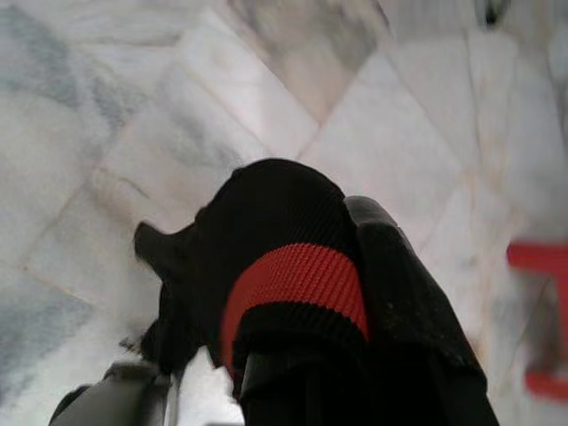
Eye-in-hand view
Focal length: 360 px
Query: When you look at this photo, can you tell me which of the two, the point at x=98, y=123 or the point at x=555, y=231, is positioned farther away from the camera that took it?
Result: Probably the point at x=555, y=231.
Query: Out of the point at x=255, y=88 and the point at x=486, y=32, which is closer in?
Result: I'd say the point at x=255, y=88.
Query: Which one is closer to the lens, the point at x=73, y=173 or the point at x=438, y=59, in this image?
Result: It looks like the point at x=73, y=173 is nearer.
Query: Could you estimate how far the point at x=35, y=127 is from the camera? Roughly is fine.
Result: 61 centimeters from the camera.
